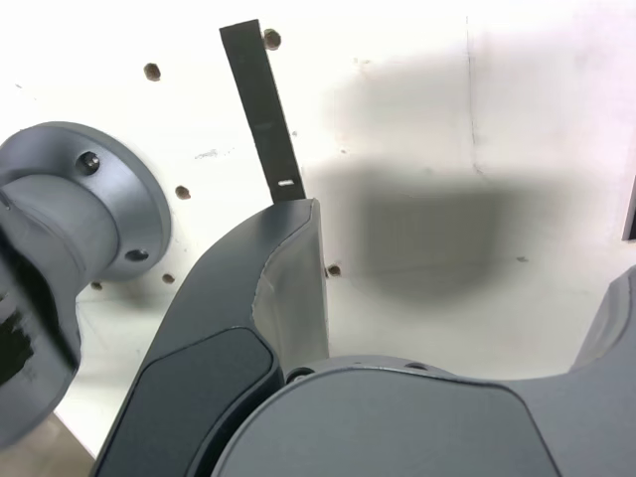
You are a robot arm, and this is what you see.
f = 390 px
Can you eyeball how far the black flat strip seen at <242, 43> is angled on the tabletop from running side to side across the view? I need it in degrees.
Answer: 77
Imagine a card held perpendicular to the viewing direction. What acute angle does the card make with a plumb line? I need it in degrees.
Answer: 57
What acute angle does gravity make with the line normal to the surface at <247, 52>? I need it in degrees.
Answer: 0
